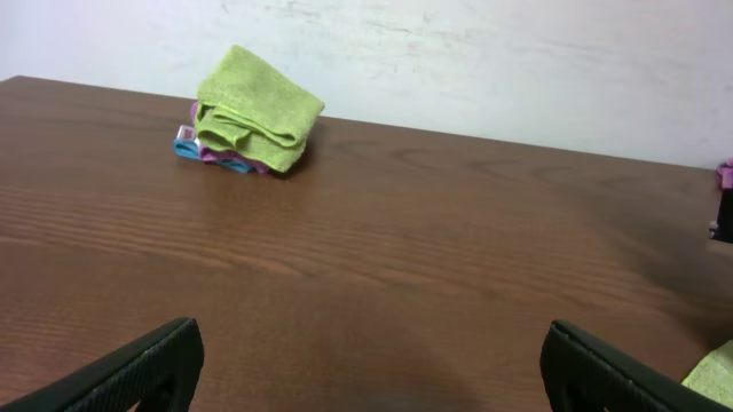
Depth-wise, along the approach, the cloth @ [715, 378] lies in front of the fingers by thirteen centimetres.
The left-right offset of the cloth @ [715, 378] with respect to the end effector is twenty-seven centimetres right.
